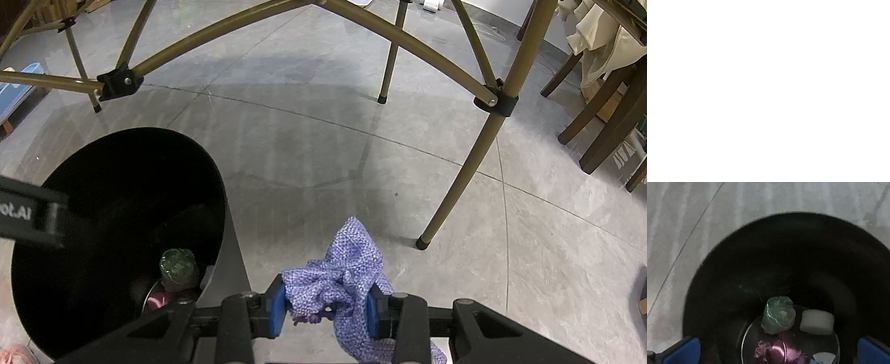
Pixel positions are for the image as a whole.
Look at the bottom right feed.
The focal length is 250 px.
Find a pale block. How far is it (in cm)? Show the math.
Position in the image: (816, 322)
Edges: (801, 319), (833, 325)
Size in pixels = sqrt((833 - 801)^2 + (325 - 319)^2) = 33 px
Real size ≈ 5.8 cm
Depth = focal length * real size / size in pixels = 250 * 5.8 / 33 = 43.9 cm
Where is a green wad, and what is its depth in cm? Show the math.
Position in the image: (779, 315)
Edges: (775, 334), (783, 295)
Size in pixels = sqrt((783 - 775)^2 + (334 - 295)^2) = 40 px
Real size ≈ 6.9 cm
Depth = focal length * real size / size in pixels = 250 * 6.9 / 40 = 43.1 cm
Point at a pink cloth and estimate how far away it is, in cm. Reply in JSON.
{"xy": [781, 355], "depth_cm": 36.7}
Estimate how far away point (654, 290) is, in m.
0.502
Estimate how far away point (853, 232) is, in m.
0.242
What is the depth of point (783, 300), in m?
0.436
